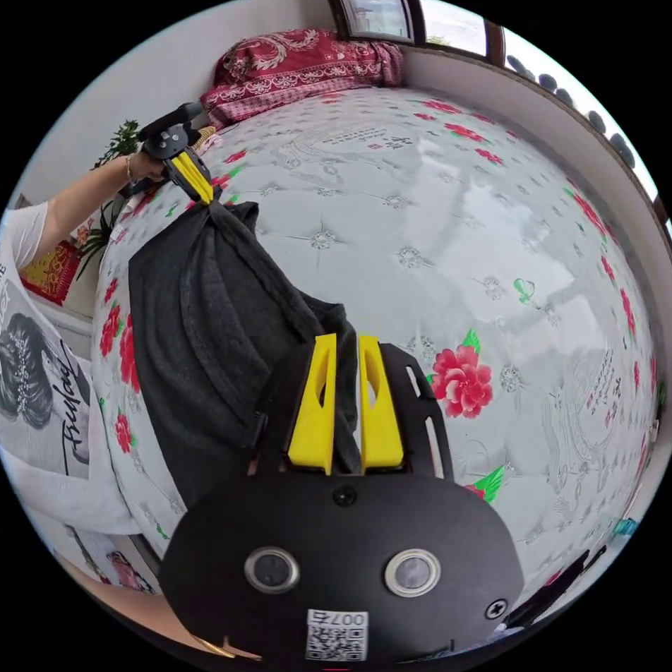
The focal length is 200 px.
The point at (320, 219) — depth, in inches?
The point at (320, 219) sits about 9.3 in away.
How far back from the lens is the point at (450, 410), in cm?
That's 16.1 cm.
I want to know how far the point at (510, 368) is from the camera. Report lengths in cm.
I'd say 16.1 cm.
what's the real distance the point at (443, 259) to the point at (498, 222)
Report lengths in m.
Best guess: 0.145 m.
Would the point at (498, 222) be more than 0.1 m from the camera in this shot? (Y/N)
Y
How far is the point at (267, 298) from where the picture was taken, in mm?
Roughly 207 mm.
